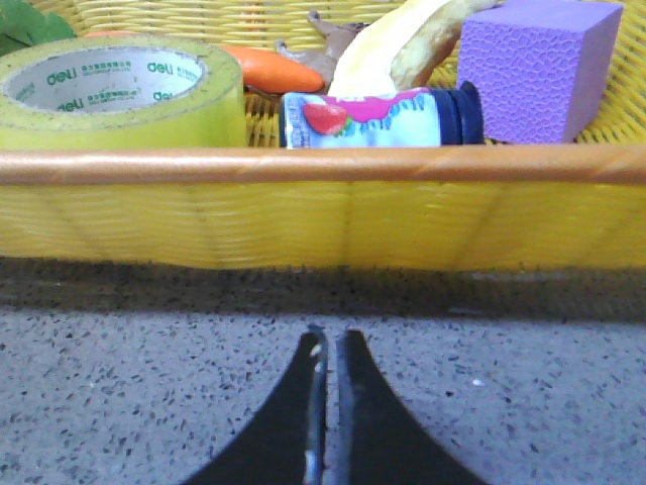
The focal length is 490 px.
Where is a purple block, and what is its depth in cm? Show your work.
Location: (537, 56)
Edge pixels: (458, 71), (607, 71)
Span in pixels = 607 - 458 = 149 px
True span: about 7.6 cm
Distance from the camera = focal length * true span / span in pixels = 490 * 7.6 / 149 = 25.0 cm
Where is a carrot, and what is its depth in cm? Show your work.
Location: (273, 73)
Edge pixels: (264, 90), (276, 54)
Span in pixels = sqrt((276 - 264)^2 + (90 - 54)^2) = 38 px
True span: about 2.2 cm
Distance from the camera = focal length * true span / span in pixels = 490 * 2.2 / 38 = 28.4 cm
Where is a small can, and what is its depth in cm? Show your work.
Location: (420, 116)
Edge pixels: (280, 124), (481, 112)
Span in pixels = sqrt((481 - 280)^2 + (124 - 112)^2) = 201 px
True span: about 7.9 cm
Distance from the camera = focal length * true span / span in pixels = 490 * 7.9 / 201 = 19.3 cm
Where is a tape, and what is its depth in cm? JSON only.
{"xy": [126, 91], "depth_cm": 25.5}
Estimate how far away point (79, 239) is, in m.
0.167
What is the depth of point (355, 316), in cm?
17.9
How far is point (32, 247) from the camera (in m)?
0.176
